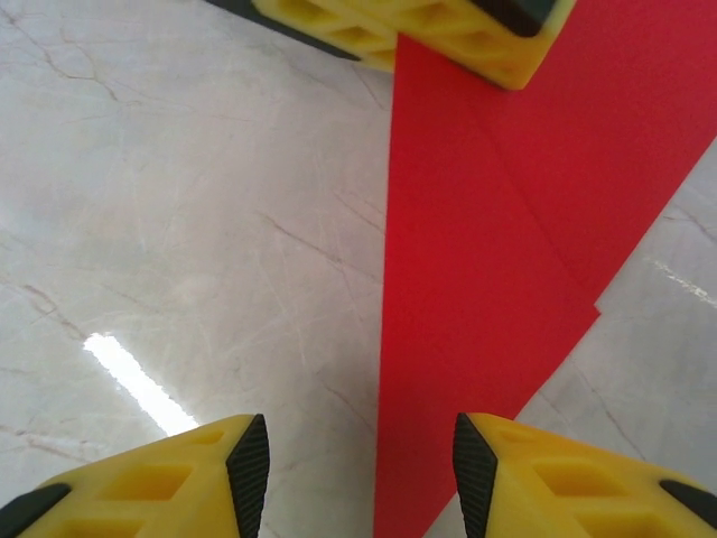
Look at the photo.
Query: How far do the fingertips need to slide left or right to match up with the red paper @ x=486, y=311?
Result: The side offset from the fingertips to the red paper @ x=486, y=311 works out to 35 mm right.
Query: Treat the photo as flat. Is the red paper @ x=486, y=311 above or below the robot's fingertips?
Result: The red paper @ x=486, y=311 appears above the robot's fingertips in the photo.
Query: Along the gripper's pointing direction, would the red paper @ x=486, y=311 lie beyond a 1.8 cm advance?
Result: Yes
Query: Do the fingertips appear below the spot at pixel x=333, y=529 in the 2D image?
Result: No.
